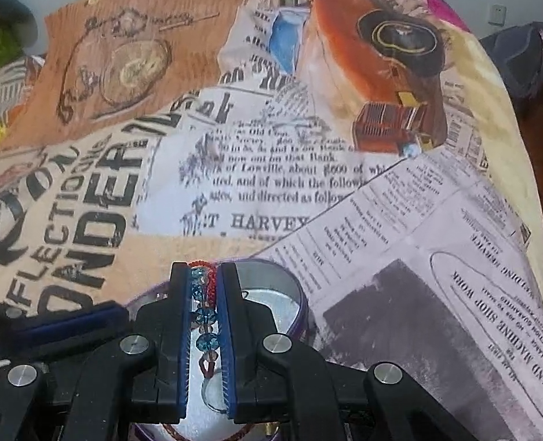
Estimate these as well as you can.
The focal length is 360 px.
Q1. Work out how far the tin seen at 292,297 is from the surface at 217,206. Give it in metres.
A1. 0.09 m.

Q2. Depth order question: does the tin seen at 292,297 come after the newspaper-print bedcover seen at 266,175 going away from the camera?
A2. No.

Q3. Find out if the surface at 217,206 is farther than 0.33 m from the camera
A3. No.

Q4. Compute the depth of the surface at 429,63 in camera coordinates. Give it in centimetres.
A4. 46 cm.

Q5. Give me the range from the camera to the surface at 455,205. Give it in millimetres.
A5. 207 mm.

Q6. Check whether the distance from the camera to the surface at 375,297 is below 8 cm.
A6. No.

